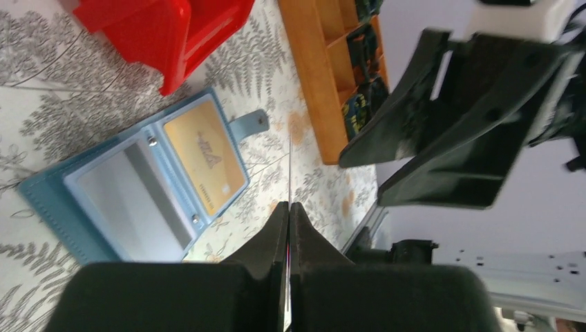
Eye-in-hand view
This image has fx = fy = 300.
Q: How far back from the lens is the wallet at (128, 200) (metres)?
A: about 0.184 metres
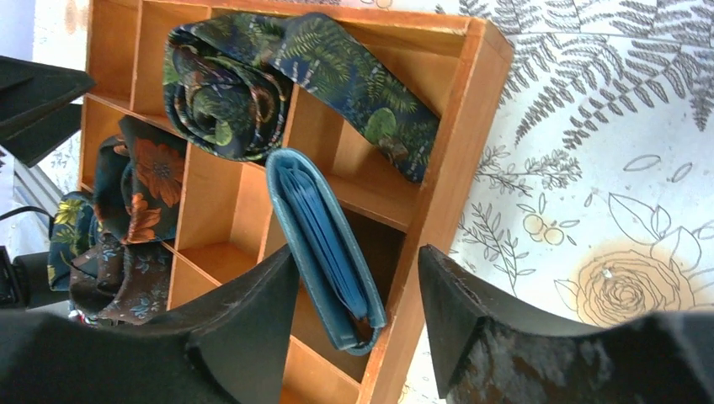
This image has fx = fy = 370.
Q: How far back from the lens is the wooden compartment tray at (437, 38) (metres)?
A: about 0.158 metres
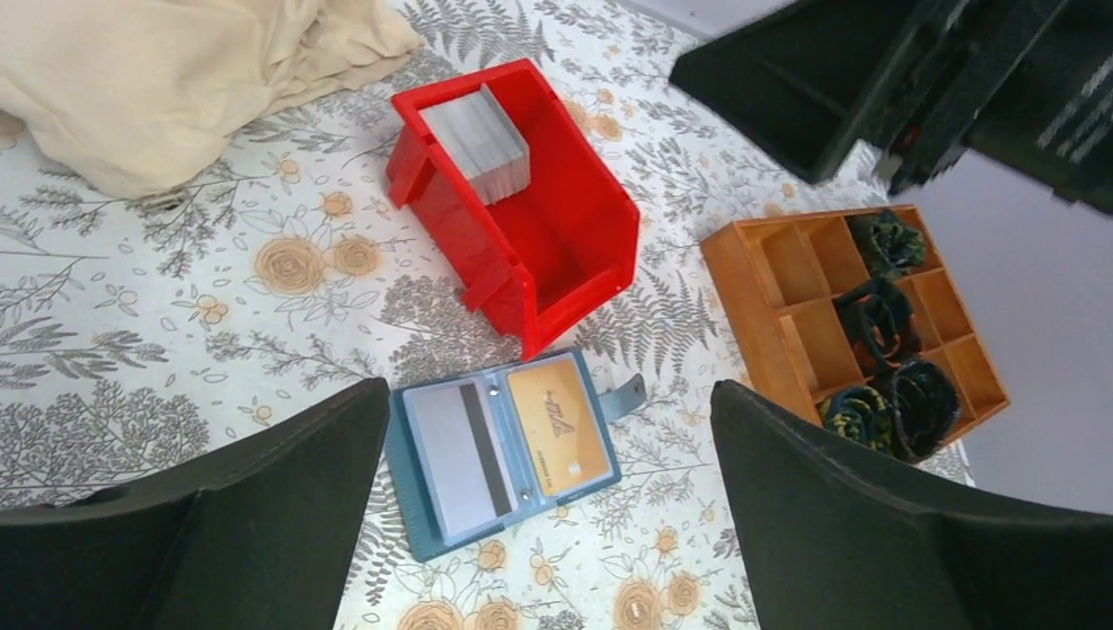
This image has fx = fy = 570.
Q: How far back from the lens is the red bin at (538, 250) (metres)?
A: about 0.448 metres
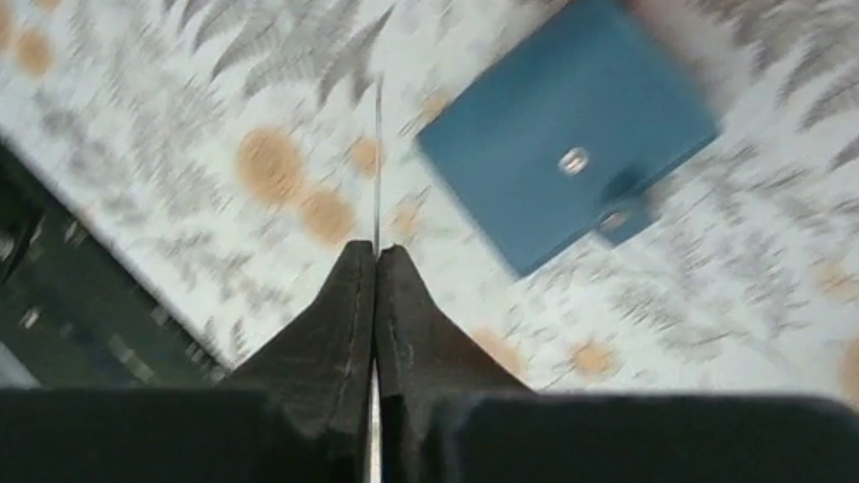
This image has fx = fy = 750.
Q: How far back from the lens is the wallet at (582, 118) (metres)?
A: about 0.299 metres
